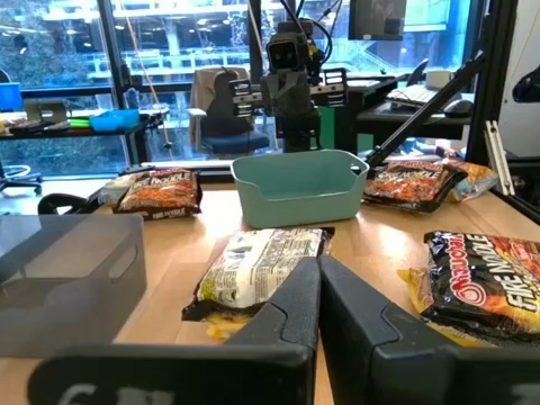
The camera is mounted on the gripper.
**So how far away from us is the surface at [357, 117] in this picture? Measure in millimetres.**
1136 mm

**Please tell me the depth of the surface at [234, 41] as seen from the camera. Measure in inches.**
126.8 in

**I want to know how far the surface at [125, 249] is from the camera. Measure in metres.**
0.361 m

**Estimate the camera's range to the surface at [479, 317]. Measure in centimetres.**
27.7 cm

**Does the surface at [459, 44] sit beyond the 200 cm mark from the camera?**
yes

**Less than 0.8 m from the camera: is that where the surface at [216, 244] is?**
yes

